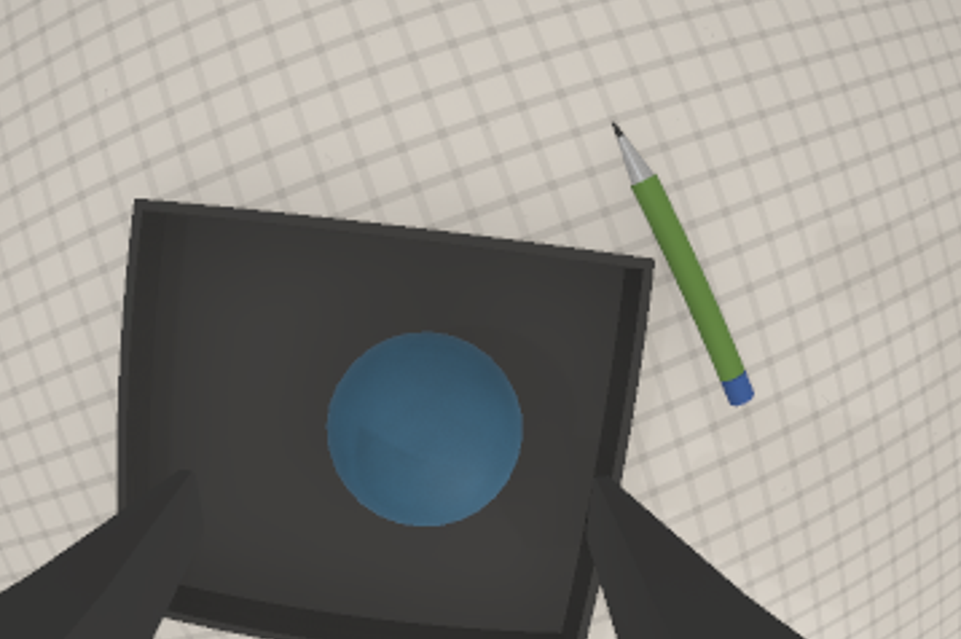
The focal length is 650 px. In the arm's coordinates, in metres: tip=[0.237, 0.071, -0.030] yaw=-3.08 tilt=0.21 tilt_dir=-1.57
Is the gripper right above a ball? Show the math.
Ball: pixel (425, 428)
Spot straight below the gripper: (400, 445)
Offset right in the image ≈ 0.007 m
Offset up in the image ≈ 0.006 m
Image right, in the arm's axes = (cos(yaw), sin(yaw)) = (cos(-3.08), sin(-3.08)) = (-0.998, -0.062)
Image up, in the arm's axes = (-sin(yaw), cos(yaw)) = (0.062, -0.998)
Move = offset right × image right + offset up × image up = 0.007 × (-0.998, -0.062) + 0.006 × (0.062, -0.998) = (-0.007, -0.006) m
Goal = tip + move = (0.237, 0.071) + (-0.007, -0.006) = (0.230, 0.065) m
Distance to move = √((-0.007)² + (-0.006)²) = 0.009 m
Lined up (within 0.02 m)? 0.009 < 0.02, so yes
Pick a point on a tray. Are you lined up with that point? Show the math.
Tray: pixel (261, 393)
Spot straight below the gripper: (400, 445)
Offset right in the image ≈ -0.059 m
Offset up in the image ≈ 0.002 m
Image right, in the arm's axes = (cos(yaw), sin(yaw)) = (cos(-3.08), sin(-3.08)) = (-0.998, -0.062)
Image up, in the arm's axes = (-sin(yaw), cos(yaw)) = (0.062, -0.998)
Move = offset right × image right + offset up × image up = -0.059 × (-0.998, -0.062) + 0.002 × (0.062, -0.998) = (0.059, 0.002) m
Goal = tip + move = (0.237, 0.071) + (0.059, 0.002) = (0.296, 0.073) m
Distance to move = √(0.059² + 0.002²) = 0.059 m
Lined up (within 0.02 m)? 0.059 ≥ 0.02, so no
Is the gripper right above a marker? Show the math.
Marker: pixel (688, 275)
Spot straight below the gripper: (400, 445)
Offset right in the image ≈ 0.110 m
Offset up in the image ≈ 0.049 m
Image right, in the arm's axes = (cos(yaw), sin(yaw)) = (cos(-3.08), sin(-3.08)) = (-0.998, -0.062)
Image up, in the arm's axes = (-sin(yaw), cos(yaw)) = (0.062, -0.998)
Move = offset right × image right + offset up × image up = 0.110 × (-0.998, -0.062) + 0.049 × (0.062, -0.998) = (-0.107, -0.056) m
Goal = tip + move = (0.237, 0.071) + (-0.107, -0.056) = (0.130, 0.015) m
Distance to move = √((-0.107)² + (-0.056)²) = 0.121 m
Lined up (within 0.02 m)? 0.121 ≥ 0.02, so no
